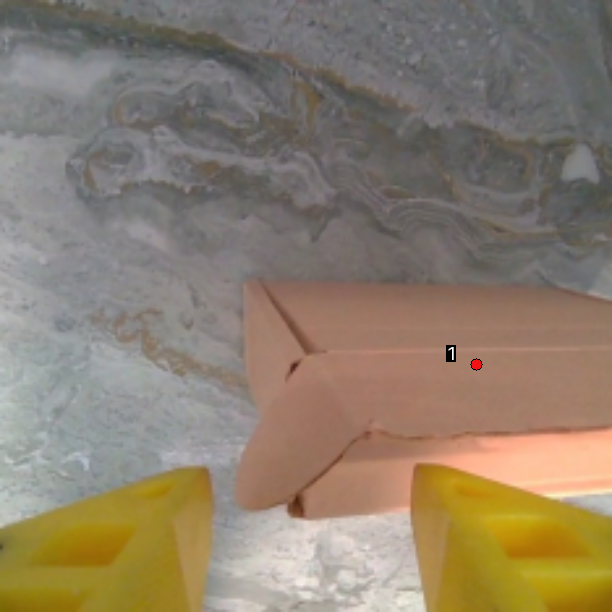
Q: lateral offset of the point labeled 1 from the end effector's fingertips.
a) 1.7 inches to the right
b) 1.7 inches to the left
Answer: a)
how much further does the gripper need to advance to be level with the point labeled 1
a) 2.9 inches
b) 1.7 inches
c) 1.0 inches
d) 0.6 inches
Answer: b)
